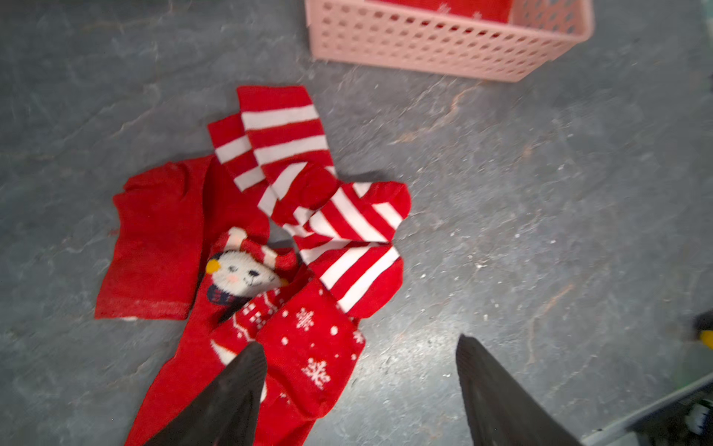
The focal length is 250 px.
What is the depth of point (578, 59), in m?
0.358
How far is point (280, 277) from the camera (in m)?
0.244
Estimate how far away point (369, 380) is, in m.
0.257
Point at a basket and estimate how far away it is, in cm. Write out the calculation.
Position in the image: (370, 33)
Endpoints: (310, 40), (583, 40)
Size in pixels = 583 - 310 = 273 px
Real size ≈ 27.4 cm
Depth = focal length * real size / size in pixels = 250 * 27.4 / 273 = 25.1 cm
